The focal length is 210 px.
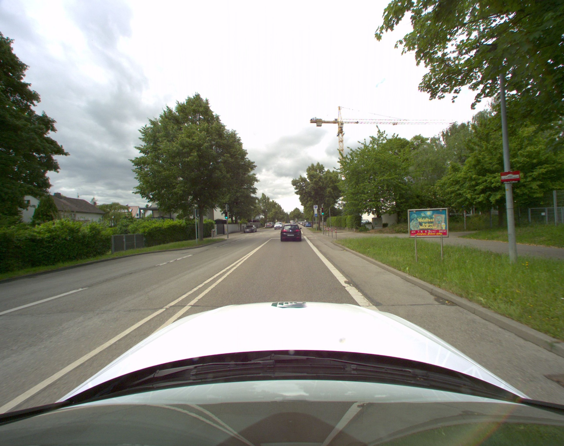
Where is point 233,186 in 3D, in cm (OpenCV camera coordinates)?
(-513, -335, 2057)

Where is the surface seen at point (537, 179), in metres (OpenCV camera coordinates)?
(15.79, -2.58, 13.23)

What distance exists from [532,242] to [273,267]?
14.5 metres

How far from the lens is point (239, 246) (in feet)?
48.9

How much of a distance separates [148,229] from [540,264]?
26811 mm

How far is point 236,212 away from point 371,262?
121ft

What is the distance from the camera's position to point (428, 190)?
918 inches

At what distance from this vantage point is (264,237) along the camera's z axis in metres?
23.0

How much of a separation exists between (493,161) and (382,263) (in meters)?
14.5

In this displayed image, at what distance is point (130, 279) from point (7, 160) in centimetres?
820

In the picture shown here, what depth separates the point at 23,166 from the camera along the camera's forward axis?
9252 mm

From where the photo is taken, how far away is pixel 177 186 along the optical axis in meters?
15.4

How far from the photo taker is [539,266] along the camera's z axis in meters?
4.67

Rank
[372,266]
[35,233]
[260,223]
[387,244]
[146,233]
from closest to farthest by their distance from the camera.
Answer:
1. [372,266]
2. [387,244]
3. [35,233]
4. [146,233]
5. [260,223]

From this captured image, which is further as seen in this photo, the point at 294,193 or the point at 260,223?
the point at 260,223

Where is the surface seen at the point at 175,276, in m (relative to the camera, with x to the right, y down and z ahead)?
(-3.34, 1.64, 6.40)

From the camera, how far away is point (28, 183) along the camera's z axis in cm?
1053

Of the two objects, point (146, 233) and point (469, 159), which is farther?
point (146, 233)

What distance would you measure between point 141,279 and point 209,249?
7.76 metres

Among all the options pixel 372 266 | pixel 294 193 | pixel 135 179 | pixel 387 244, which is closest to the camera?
pixel 372 266

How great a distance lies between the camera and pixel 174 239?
82.3 ft

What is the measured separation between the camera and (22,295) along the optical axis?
5.42 meters
